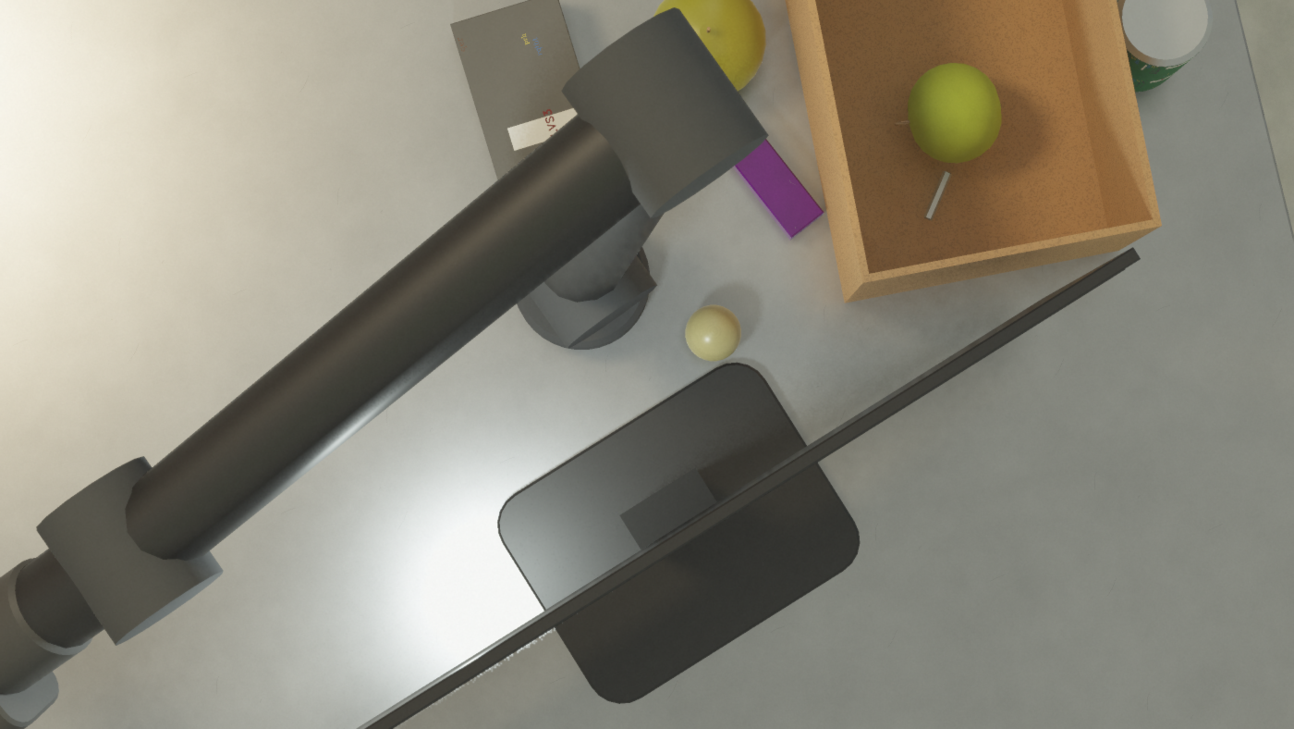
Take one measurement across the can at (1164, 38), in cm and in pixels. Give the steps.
True size ≈ 5.8 cm
Opposite edges: (1126, 46), (1209, 29)
Size in the image = √((1209 - 1126)² + (46 - 29)²) = 85 px
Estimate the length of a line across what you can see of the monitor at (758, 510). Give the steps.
True size ≈ 16.9 cm
Opposite edges: (683, 389), (809, 591)
Size in the image = √((809 - 683)² + (591 - 389)²) = 238 px
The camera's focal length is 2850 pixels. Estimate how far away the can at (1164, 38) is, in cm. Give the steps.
Distance = focal length · true size / size in the image = 2850 · 5.8 / 85 = 194.5 cm
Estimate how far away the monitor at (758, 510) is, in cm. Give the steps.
Distance = focal length · true size / size in the image = 2850 · 16.9 / 238 = 202.4 cm
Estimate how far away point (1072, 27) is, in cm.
202.5
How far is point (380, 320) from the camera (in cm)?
151.9
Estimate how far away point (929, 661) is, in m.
2.023
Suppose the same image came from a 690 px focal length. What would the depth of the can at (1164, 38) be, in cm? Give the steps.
Distance = focal length · true size / size in the image = 690 · 5.8 / 85 = 47.1 cm
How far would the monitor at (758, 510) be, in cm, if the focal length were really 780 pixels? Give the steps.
Distance = focal length · true size / size in the image = 780 · 16.9 / 238 = 55.4 cm
